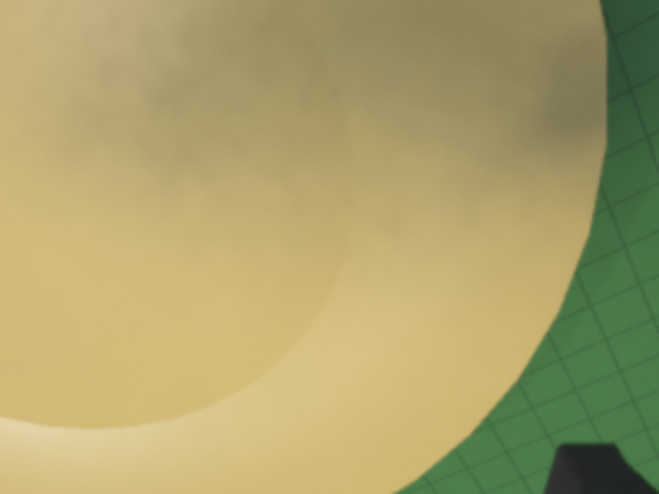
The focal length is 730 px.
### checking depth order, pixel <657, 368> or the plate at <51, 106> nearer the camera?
plate at <51, 106>

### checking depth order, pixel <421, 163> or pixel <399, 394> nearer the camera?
pixel <421, 163>

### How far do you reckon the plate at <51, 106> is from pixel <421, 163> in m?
0.085

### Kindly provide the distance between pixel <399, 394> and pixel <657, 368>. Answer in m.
0.077

